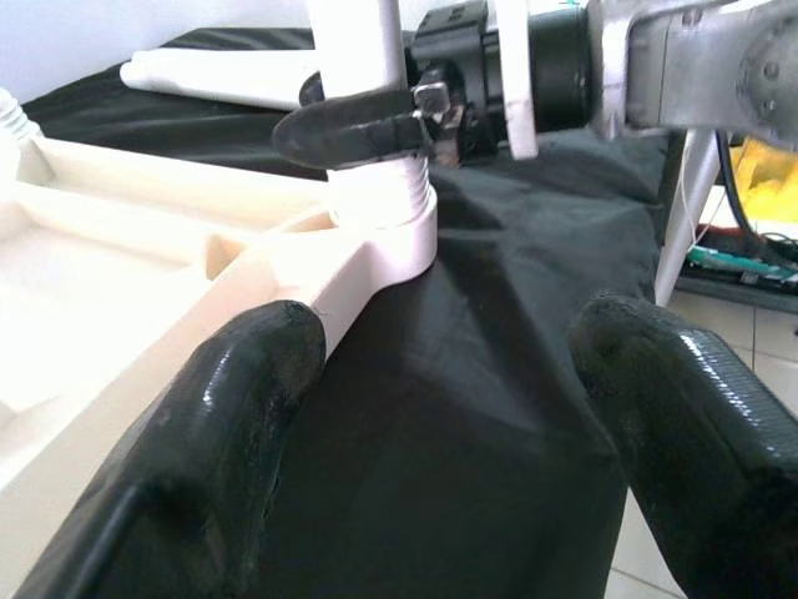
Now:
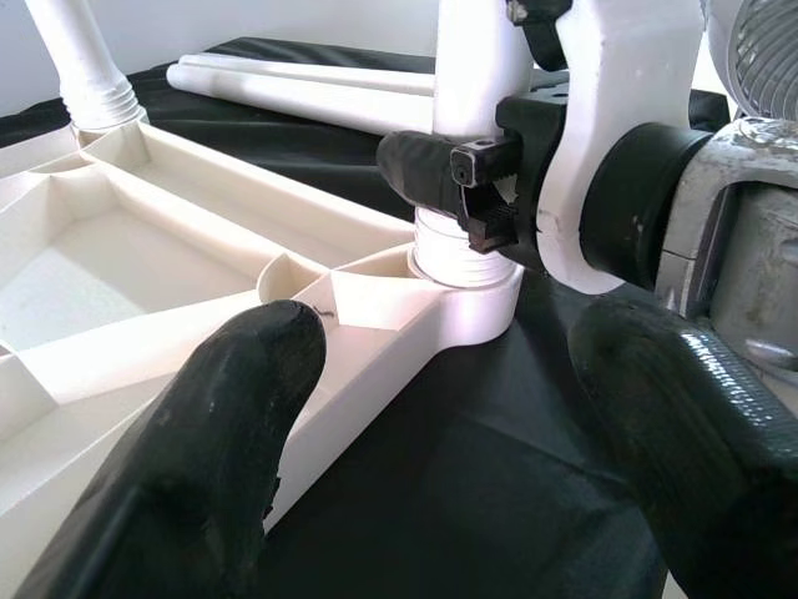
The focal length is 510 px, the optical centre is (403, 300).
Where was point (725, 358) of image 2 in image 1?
on the gripper
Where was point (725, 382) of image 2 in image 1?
on the gripper
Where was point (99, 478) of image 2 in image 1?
on the gripper
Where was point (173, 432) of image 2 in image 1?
on the gripper
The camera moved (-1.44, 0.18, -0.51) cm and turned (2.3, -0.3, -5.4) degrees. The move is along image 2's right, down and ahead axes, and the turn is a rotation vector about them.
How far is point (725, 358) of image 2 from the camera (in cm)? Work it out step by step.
Match in image 1: it moves with the camera, so can't triangulate
Depth by eye ≈ 6.8 cm
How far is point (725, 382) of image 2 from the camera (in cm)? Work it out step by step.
Match in image 1: it moves with the camera, so can't triangulate
Depth by eye ≈ 6.4 cm
